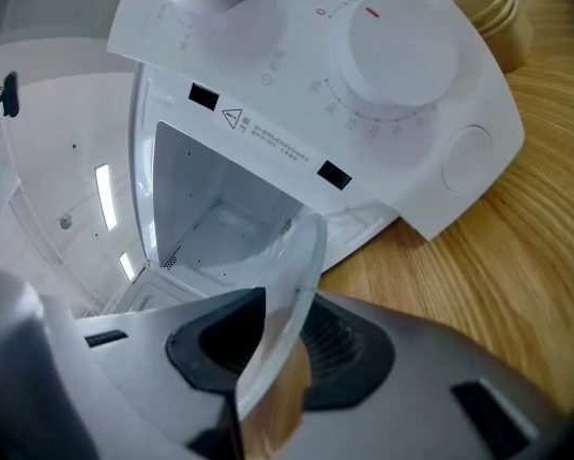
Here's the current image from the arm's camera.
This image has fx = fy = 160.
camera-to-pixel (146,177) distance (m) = 0.125
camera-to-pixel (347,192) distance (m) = 0.109
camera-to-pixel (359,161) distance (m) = 0.064
